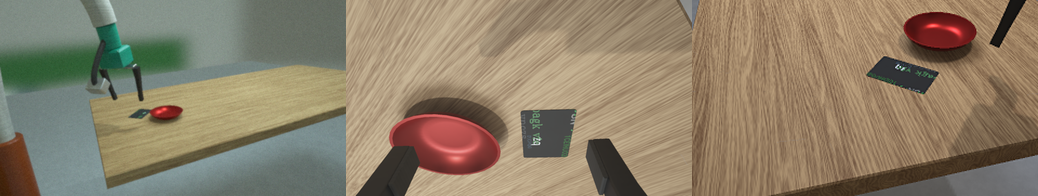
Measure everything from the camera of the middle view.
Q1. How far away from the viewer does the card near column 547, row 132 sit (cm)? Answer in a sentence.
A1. Along the camera's viewing axis, the card near column 547, row 132 is 23.5 centimetres out.

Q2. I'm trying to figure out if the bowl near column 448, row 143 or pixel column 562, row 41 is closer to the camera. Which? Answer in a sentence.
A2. Comparing the bowl near column 448, row 143 with pixel column 562, row 41, the nearer to the camera is pixel column 562, row 41.

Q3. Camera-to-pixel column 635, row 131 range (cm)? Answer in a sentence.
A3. The distance between the camera and pixel column 635, row 131 comes out to 23.4 centimetres.

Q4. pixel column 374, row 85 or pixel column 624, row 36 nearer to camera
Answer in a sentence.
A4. Between pixel column 374, row 85 and pixel column 624, row 36, the one more in the foreground is pixel column 624, row 36.

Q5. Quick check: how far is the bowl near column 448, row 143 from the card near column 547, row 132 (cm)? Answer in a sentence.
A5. From the bowl near column 448, row 143 to the card near column 547, row 132 it is 11.1 centimetres.

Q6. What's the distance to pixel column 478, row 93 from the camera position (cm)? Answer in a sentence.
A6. The scene depth at pixel column 478, row 93 is 19.8 centimetres.

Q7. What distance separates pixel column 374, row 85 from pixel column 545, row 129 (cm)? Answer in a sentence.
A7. The real-world distance between pixel column 374, row 85 and pixel column 545, row 129 is approximately 16.4 centimetres.

